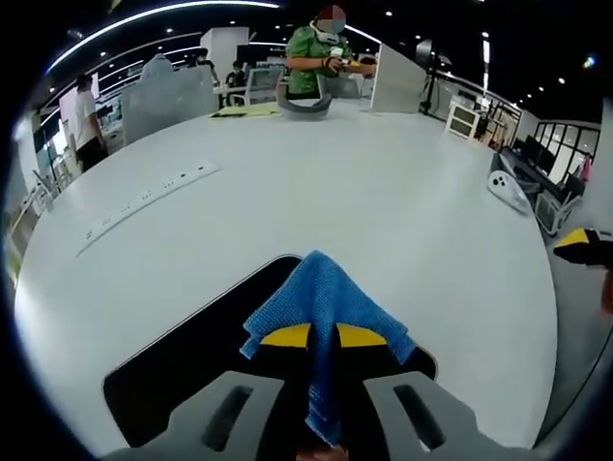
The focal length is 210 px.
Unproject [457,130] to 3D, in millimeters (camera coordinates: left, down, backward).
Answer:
(-849, -581, -825)

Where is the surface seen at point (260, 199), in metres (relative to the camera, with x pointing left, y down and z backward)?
(0.055, -0.038, -0.240)

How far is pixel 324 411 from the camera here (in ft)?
0.262

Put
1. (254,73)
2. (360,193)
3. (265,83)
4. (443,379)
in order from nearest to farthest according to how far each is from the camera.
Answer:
1. (443,379)
2. (360,193)
3. (254,73)
4. (265,83)

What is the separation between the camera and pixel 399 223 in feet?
0.717

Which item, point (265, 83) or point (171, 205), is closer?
point (171, 205)

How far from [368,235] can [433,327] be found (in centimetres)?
11.0

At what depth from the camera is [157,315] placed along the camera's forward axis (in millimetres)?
125

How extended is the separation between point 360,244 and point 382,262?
2.8 cm

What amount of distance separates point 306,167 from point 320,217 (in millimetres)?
122

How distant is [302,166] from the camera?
308 millimetres

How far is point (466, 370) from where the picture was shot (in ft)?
0.309

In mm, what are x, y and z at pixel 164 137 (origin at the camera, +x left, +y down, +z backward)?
(467, -305, -499)

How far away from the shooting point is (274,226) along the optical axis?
0.206m

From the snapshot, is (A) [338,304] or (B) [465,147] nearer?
(A) [338,304]

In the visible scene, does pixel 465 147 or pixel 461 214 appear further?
pixel 465 147

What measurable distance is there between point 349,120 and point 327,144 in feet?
0.971

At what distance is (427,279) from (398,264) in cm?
3.2

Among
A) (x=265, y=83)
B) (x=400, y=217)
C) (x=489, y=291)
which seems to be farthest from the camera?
(x=265, y=83)

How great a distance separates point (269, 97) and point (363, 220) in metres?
2.635

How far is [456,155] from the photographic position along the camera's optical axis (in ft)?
1.590

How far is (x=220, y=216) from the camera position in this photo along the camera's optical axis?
21.4 centimetres

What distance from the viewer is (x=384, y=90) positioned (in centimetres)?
76.6
